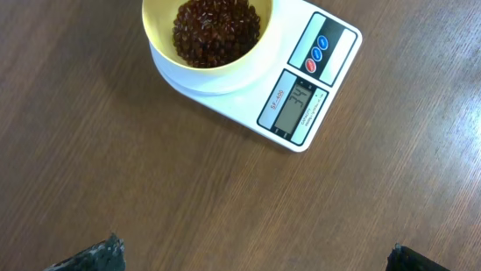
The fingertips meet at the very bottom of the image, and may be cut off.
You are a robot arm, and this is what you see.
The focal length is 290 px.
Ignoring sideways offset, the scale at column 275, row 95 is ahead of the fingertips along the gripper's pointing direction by 9.2 inches.
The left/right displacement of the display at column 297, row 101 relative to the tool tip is 1.6 inches to the right.
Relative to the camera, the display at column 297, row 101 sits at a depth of 12.1 inches.
